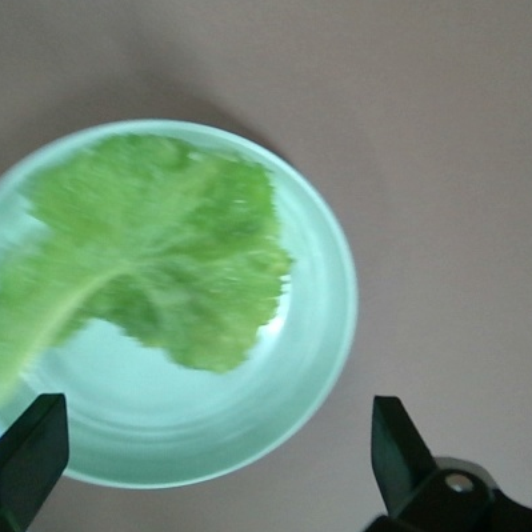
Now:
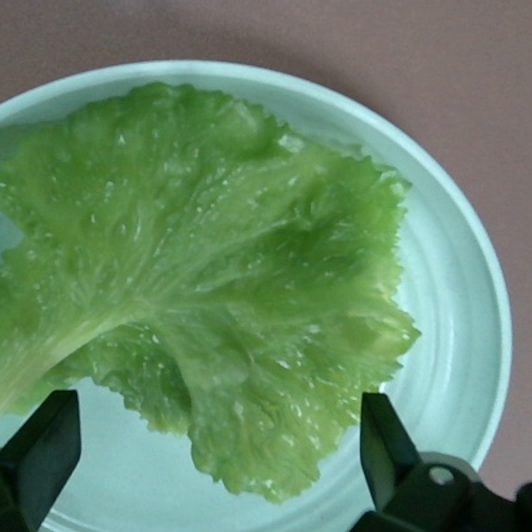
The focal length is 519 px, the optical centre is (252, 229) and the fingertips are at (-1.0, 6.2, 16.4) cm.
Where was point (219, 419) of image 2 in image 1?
[178, 327]
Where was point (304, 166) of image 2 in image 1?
[206, 169]
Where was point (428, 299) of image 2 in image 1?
[303, 241]
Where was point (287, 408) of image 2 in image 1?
[221, 319]
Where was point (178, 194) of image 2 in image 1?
[135, 195]
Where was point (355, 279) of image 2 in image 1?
[251, 233]
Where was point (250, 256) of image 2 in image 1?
[183, 227]
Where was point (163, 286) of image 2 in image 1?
[135, 250]
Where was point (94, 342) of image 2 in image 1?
[98, 291]
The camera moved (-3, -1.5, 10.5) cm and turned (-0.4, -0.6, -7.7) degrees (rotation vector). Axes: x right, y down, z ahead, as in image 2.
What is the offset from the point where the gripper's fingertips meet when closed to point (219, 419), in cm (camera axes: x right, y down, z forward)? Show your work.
Match in image 1: (178, 327)
Lens distortion: small
Without the rotation = (178, 327) rotated by (0.4, 0.6, 7.7) degrees = (171, 313)
Shift in y = 313 - 419 = -106 px
Pixels from centre = 313 - 229 = 84 px
Depth = (focal length · move down - pixels from centre · move ahead) / shift = (519 · (-1.5) - 84 · 10.5) / (-106) = (-778.5 - 882) / (-106) = -1660.5 / (-106) = 15.7 cm
Right of the camera = (x - centre x) · depth / focal length = (219 - 252) · 15.7 / 519 = -1.0 cm
Down from the camera = (y - centre y) · depth / focal length = (419 - 229) · 15.7 / 519 = 5.7 cm
Offset = (right, down, depth) - fingertips = (-1.0, 5.7, 15.7) - (-1.0, 6.2, 16.4) = (0.0, -0.5, -0.7) cm
Between the fingers? yes
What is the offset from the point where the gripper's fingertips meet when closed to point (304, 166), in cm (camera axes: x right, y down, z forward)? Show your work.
Match in image 1: (206, 169)
Lens distortion: small
Without the rotation = (206, 169) rotated by (0.4, 0.6, 7.7) degrees = (220, 160)
Shift in x = 220 - 304 = -84 px
Pixels from centre = 220 - 252 = -32 px
Depth = (focal length · move right - pixels from centre · move ahead) / shift = (519 · (-3) - (-32) · 10.5) / (-84) = (-1557 - (-336)) / (-84) = -1221 / (-84) = 14.5 cm
Right of the camera = (x - centre x) · depth / focal length = (304 - 252) · 14.5 / 519 = 1.5 cm
Down from the camera = (y - centre y) · depth / focal length = (166 - 229) · 14.5 / 519 = -1.8 cm
Offset = (right, down, depth) - fingertips = (1.5, -1.8, 14.5) - (-1.0, 6.2, 16.4) = (2.5, -8.0, -1.9) cm
Between the fingers? no
